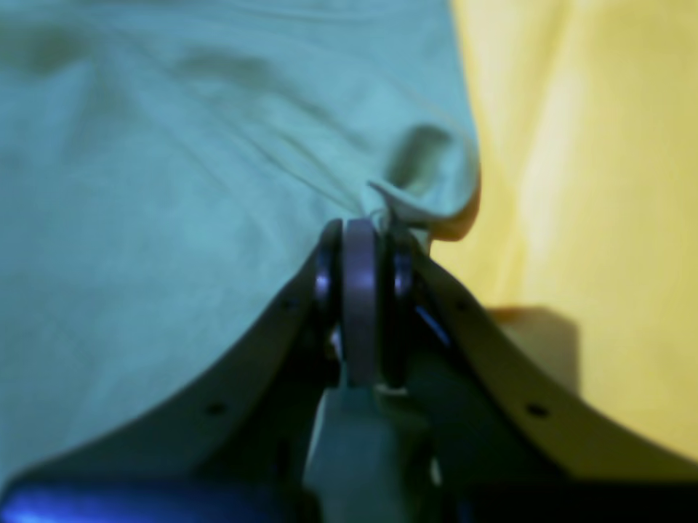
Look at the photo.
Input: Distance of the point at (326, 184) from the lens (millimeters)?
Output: Roughly 127 millimeters.
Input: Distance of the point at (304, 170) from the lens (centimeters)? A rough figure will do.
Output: Roughly 13 centimeters.
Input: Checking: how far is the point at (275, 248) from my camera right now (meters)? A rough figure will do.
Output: Roughly 0.13 meters.
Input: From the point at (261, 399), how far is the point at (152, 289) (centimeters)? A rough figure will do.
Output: Roughly 9 centimeters.
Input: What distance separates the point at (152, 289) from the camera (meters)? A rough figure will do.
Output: Roughly 0.13 meters.
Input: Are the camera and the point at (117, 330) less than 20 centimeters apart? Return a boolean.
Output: True
